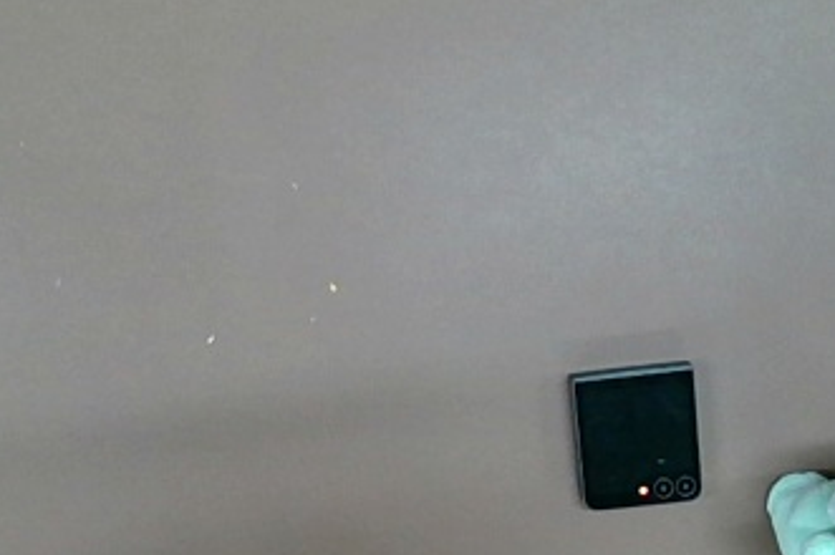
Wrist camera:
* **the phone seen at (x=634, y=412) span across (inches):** 2.8
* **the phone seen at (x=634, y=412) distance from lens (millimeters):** 585
